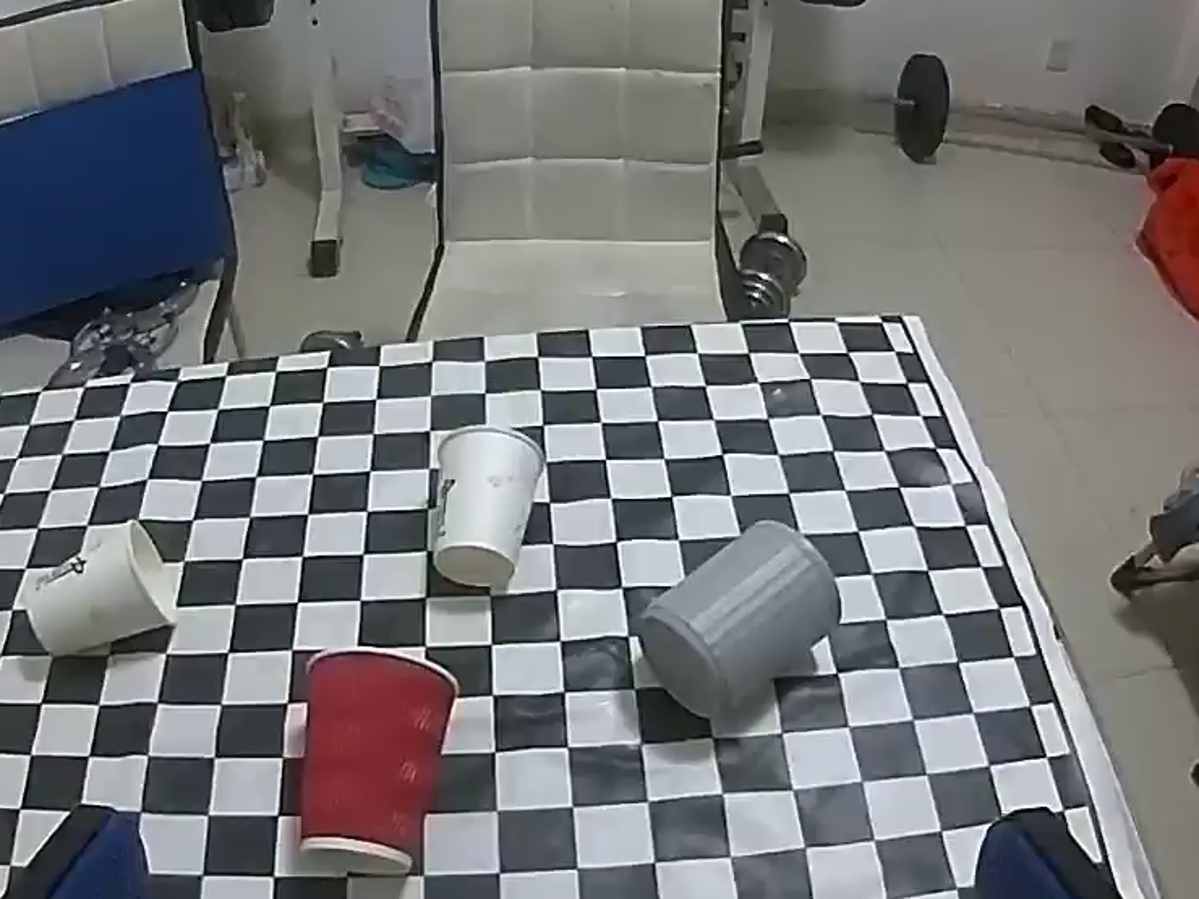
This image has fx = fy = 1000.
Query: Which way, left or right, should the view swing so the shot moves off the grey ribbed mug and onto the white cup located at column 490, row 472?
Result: left
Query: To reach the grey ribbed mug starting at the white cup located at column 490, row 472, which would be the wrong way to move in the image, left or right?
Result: left
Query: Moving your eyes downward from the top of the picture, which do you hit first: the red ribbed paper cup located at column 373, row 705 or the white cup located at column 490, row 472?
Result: the white cup
